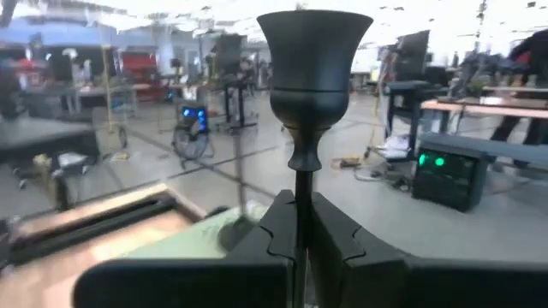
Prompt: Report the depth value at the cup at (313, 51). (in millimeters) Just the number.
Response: 79

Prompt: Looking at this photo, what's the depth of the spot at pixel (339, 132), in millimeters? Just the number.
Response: 4277

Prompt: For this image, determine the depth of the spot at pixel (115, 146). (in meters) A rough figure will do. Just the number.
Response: 3.82

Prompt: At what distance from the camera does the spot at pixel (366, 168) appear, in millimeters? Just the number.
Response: 3057

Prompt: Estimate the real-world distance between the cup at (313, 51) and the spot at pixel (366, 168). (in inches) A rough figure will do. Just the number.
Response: 124

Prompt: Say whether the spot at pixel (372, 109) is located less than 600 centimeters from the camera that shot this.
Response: Yep.

